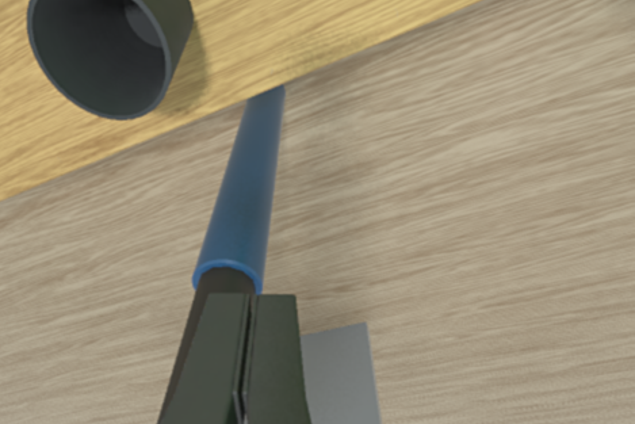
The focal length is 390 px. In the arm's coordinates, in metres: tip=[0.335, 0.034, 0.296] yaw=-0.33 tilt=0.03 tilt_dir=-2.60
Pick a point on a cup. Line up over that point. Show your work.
Cup: at (110, 45)
Going straight down, the gripper lands at: (291, 29)
Error right in the picture ≈ -0.132 m
Error up in the picture ≈ -0.002 m
Picture right, in the arm's axes = (cos(yaw), sin(yaw)) = (cos(-0.33), sin(-0.33)) = (0.946, -0.324)
Picture up, in the arm's axes = (-sin(yaw), cos(yaw)) = (0.324, 0.946)
Move = error right · picture right + error up · picture up = -0.132 · (0.946, -0.324) + (-0.002) · (0.324, 0.946) = (-0.126, 0.041) m
New position = tip + move = (0.335, 0.034) + (-0.126, 0.041) = (0.209, 0.075) m
Distance to move = √((-0.126)² + 0.041²) = 0.133 m
Lined up before moving (within 0.02 m)? 0.133 ≥ 0.02, so no
